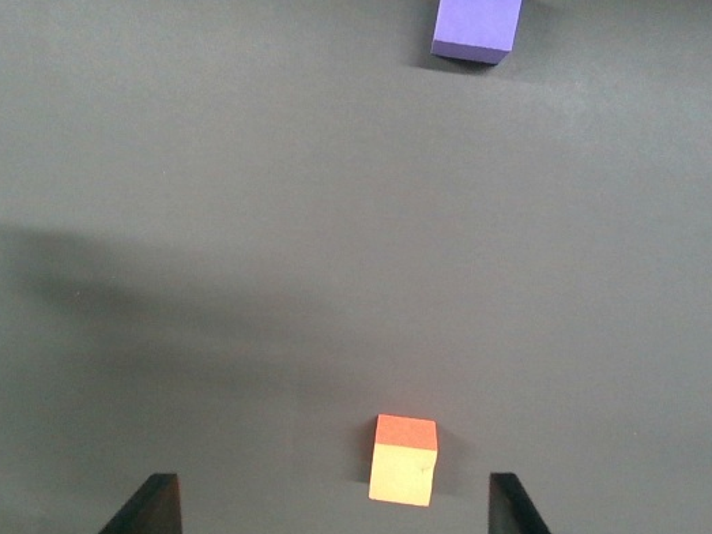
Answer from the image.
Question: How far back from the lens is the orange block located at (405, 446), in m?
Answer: 0.502

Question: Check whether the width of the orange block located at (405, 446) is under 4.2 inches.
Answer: yes

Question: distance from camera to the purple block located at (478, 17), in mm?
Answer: 406

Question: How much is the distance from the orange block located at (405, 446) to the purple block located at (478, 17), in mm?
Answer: 374

